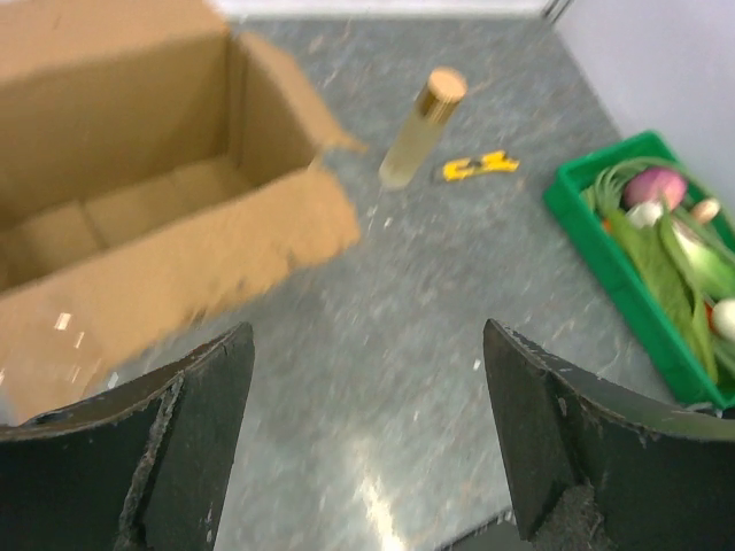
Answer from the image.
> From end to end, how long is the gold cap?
In the real world, the longest dimension of the gold cap is about 5.6 centimetres.
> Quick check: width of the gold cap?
The real-world width of the gold cap is close to 3.7 centimetres.
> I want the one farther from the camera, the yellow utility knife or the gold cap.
Of the yellow utility knife and the gold cap, the one sitting further away is the yellow utility knife.
